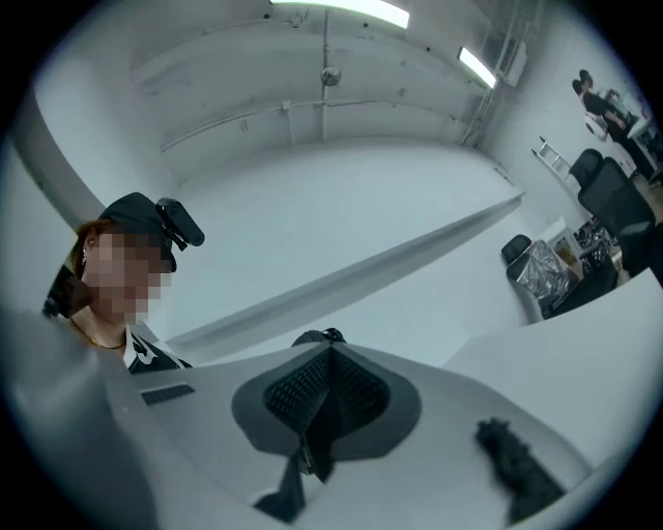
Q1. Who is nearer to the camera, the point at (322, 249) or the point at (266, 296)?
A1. The point at (266, 296)

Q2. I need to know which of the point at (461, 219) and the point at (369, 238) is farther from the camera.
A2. The point at (461, 219)

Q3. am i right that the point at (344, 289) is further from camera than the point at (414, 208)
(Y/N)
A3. N

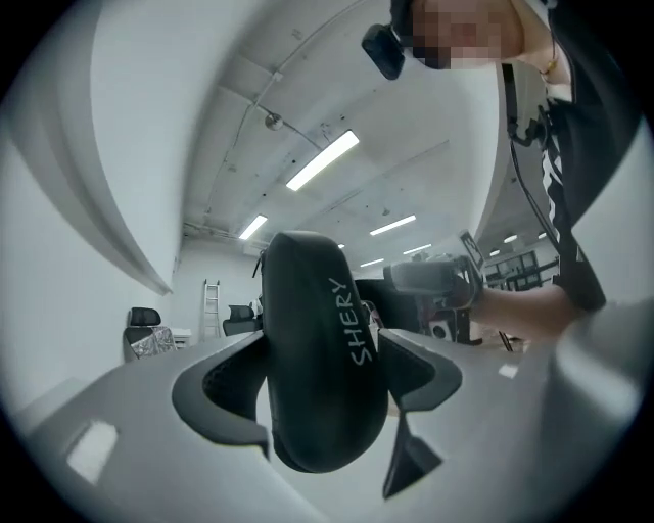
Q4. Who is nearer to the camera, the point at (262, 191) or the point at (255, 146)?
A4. The point at (255, 146)

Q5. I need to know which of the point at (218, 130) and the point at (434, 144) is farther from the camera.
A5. The point at (434, 144)

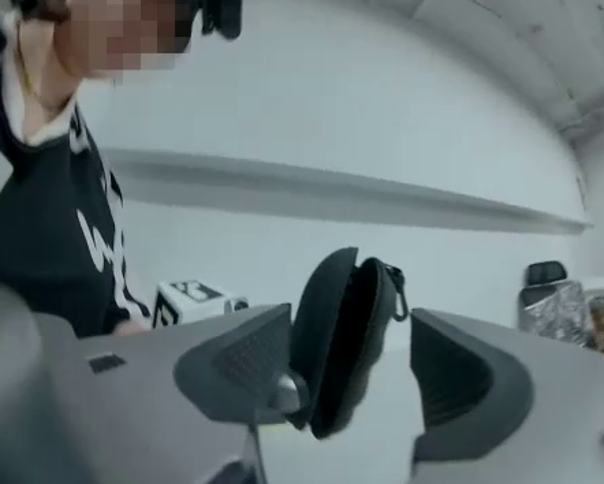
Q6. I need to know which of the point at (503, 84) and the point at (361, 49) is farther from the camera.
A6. The point at (503, 84)

